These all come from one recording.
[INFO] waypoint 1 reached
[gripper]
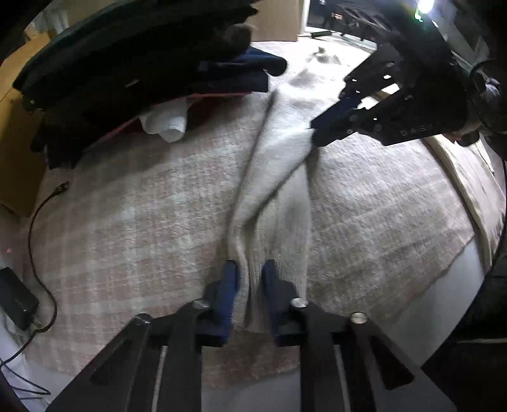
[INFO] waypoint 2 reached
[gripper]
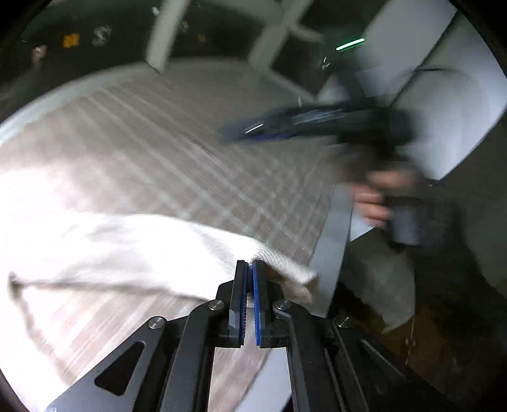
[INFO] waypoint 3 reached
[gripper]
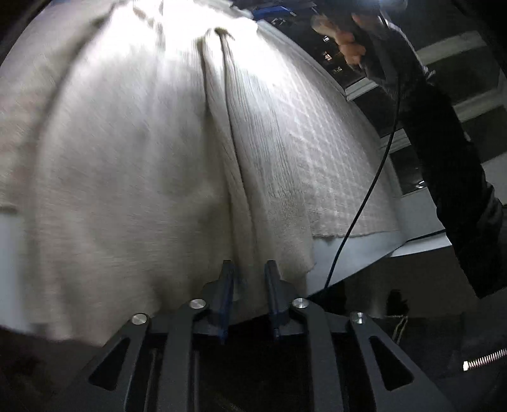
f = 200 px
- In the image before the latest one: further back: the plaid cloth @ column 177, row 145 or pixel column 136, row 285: the plaid cloth @ column 177, row 145
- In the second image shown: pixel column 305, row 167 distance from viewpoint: 47.9 cm
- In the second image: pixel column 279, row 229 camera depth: 33.4 cm
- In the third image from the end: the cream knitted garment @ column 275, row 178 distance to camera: 16.0 cm
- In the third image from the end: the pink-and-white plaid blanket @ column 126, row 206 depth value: 16.3 cm
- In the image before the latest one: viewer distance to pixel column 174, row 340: 6.5 cm
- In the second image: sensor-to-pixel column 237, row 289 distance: 9.7 cm
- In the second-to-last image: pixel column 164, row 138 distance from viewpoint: 32.1 cm
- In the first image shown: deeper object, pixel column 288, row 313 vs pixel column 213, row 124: pixel column 213, row 124
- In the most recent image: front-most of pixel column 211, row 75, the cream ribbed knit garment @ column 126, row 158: the cream ribbed knit garment @ column 126, row 158
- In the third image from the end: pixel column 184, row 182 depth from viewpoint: 17.1 cm
